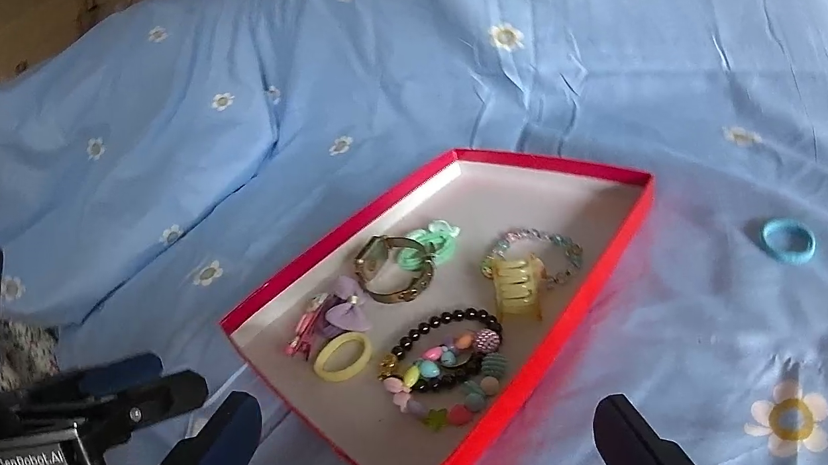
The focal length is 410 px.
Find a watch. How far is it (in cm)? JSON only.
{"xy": [377, 250], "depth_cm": 31.0}
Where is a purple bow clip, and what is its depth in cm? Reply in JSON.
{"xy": [348, 315], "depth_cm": 26.8}
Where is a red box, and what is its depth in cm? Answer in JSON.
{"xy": [487, 193], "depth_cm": 36.5}
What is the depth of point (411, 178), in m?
0.38
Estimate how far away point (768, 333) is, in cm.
15.7
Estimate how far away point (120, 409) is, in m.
0.12
